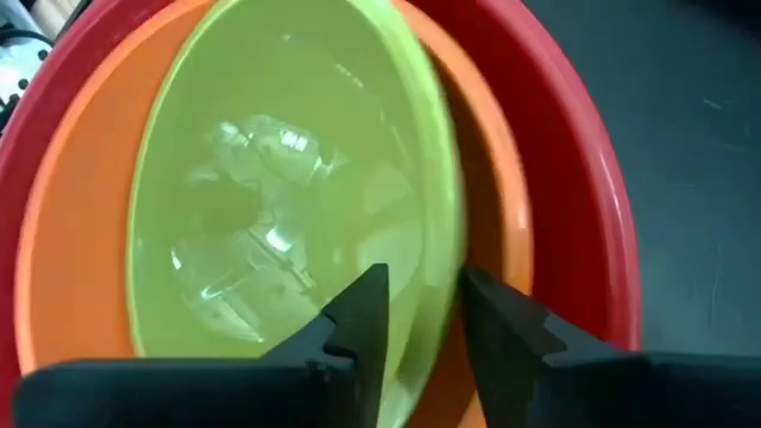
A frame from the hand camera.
Would you say the orange bowl at x=71, y=226 is less than 40 centimetres from the gripper's fingertips? Answer yes or no.
=> yes
